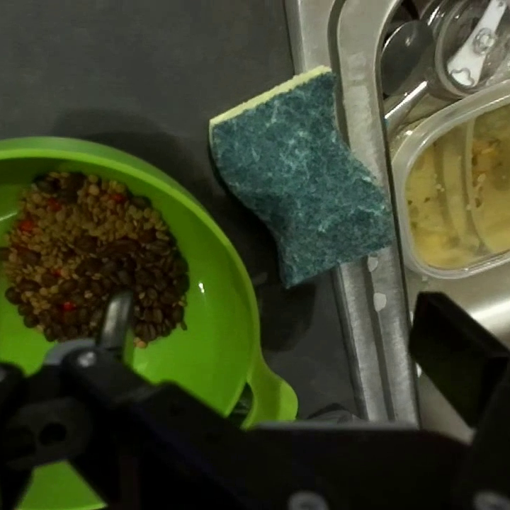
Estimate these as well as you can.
### How wide is the green scouring sponge from the gripper's point of view? No need to be exact. Tell me briefly.
The real width of the green scouring sponge is roughly 0.06 m.

### please estimate depth for the green scouring sponge
No need to be exact. Tell me briefly.
The range from the camera to the green scouring sponge is 0.27 m.

